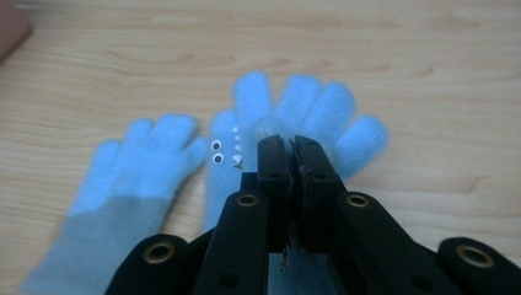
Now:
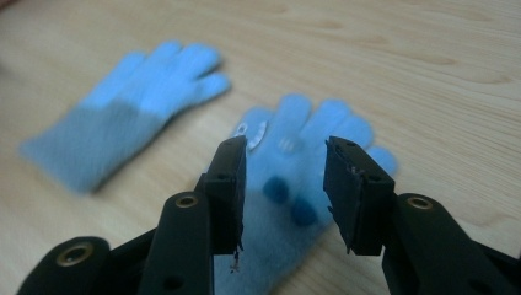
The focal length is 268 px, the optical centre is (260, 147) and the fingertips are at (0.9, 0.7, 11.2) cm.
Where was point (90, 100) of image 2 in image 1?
[81, 206]
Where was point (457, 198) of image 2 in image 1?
[442, 175]
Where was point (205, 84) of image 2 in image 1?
[193, 150]
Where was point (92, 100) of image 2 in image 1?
[84, 205]
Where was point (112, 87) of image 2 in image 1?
[100, 185]
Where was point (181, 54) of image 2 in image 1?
[156, 129]
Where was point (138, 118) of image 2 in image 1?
[143, 206]
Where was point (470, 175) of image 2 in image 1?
[441, 154]
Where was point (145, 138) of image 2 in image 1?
[158, 223]
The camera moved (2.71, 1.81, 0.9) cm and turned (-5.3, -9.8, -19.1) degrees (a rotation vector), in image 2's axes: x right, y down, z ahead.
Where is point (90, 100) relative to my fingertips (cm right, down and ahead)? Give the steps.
In image 1: (81, 206)
Lens distortion: small
Without the rotation = (81, 206) rotated by (5.3, 9.8, 19.1) degrees = (137, 128)
Disparity in x = 137 - 90 = 47 px
Pixels from centre = 137 - 260 = -123 px
Depth = (focal length · move right - pixels from centre · move ahead) / disparity = (268 · 2.71 - (-123) · 0.9) / 47 = (726.28 - (-110.7)) / 47 = 836.98 / 47 = 17.8 cm
Right of the camera = (x - centre x) · depth / focal length = (90 - 260) · 17.8 / 268 = -11.3 cm
Down from the camera = (y - centre y) · depth / focal length = (100 - 147) · 17.8 / 268 = -3.1 cm
Offset = (right, down, depth) - fingertips = (-11.3, -3.1, 17.8) - (0.9, 0.7, 11.2) = (-12.2, -3.8, 6.6) cm
Would the fingertips close on that exact spot? no
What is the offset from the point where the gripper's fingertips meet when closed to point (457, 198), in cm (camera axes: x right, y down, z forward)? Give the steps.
In image 1: (442, 175)
Lens distortion: small
Without the rotation = (442, 175) rotated by (5.3, 9.8, 19.1) degrees = (495, 226)
Disparity in x = 495 - 457 = 38 px
Pixels from centre = 495 - 260 = 235 px
Depth = (focal length · move right - pixels from centre · move ahead) / disparity = (268 · 2.71 - 235 · 0.9) / 38 = (726.28 - 211.5) / 38 = 514.78 / 38 = 13.5 cm
Right of the camera ≈ 10.1 cm
Down from the camera ≈ 2.6 cm
Offset = (right, down, depth) - fingertips = (10.1, 2.6, 13.5) - (0.9, 0.7, 11.2) = (9.2, 1.9, 2.3) cm
Would the fingertips close on that exact spot? no
